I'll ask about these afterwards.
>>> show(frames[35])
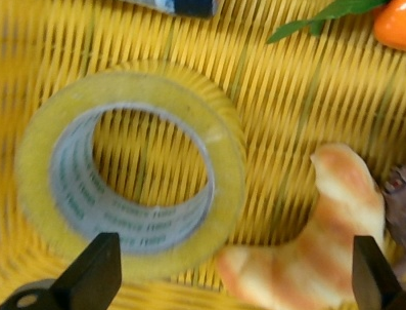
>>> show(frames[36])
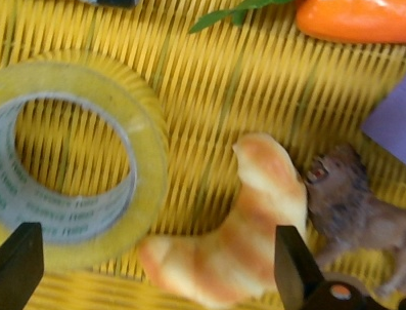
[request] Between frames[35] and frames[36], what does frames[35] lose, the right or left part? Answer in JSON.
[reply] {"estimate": "right"}
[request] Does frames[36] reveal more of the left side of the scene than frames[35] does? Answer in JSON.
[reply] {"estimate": "no"}
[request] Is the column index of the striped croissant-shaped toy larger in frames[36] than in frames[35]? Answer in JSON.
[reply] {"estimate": "no"}
